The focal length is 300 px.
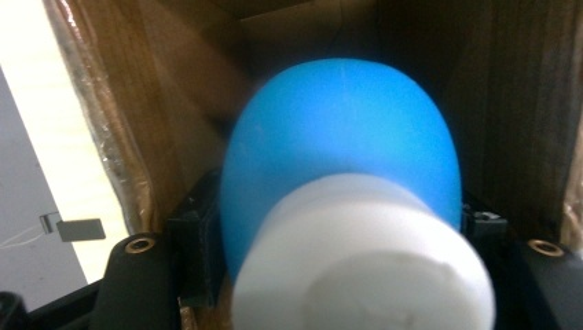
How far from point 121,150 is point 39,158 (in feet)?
0.937

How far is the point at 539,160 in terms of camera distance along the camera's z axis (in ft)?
0.200

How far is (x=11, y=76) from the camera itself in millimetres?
249

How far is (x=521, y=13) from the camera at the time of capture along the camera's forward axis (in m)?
0.068

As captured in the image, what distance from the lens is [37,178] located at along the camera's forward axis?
1.003 m

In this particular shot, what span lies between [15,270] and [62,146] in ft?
4.134

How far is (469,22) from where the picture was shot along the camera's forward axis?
83mm

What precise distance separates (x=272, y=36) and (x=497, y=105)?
6.44 inches

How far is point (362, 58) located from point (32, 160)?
120.4 cm

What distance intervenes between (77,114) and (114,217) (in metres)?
0.098

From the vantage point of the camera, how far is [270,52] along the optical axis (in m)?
0.208

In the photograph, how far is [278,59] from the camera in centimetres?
20.9

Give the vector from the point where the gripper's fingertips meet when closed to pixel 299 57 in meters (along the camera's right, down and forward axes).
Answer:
(-0.005, -0.083, 0.094)

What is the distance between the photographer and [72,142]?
0.259 m

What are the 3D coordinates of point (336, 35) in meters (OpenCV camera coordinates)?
(0.030, -0.089, 0.202)

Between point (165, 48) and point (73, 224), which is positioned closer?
point (165, 48)

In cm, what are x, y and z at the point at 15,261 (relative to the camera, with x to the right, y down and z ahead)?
(-102.6, 35.9, 110.2)

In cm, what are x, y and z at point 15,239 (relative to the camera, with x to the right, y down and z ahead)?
(-100.0, 27.0, 107.3)

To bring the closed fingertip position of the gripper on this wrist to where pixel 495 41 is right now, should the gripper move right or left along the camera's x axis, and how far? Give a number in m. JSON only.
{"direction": "right", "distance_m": 0.044}

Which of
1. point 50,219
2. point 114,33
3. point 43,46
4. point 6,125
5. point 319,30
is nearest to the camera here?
point 114,33

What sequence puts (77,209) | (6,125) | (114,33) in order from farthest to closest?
(6,125) → (77,209) → (114,33)

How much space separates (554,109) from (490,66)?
2.0 cm

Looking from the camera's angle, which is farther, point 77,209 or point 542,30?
point 77,209

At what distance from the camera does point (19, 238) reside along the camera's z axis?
107.0cm

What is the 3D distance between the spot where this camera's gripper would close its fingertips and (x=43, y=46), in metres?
0.264

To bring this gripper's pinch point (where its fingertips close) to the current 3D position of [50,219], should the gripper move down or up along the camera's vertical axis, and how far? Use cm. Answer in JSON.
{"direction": "down", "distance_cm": 4.9}

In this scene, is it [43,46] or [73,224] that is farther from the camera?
[73,224]
